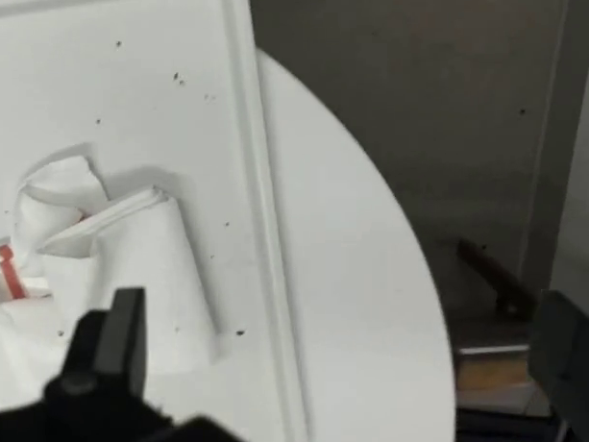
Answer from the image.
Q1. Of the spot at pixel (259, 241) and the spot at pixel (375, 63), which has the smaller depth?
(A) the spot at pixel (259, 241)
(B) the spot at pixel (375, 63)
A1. (A) the spot at pixel (259, 241)

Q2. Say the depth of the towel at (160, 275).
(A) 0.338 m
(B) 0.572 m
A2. (B) 0.572 m

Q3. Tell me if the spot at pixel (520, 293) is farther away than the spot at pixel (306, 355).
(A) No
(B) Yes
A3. (B) Yes

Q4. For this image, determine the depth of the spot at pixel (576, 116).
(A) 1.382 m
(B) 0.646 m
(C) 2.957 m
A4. (A) 1.382 m

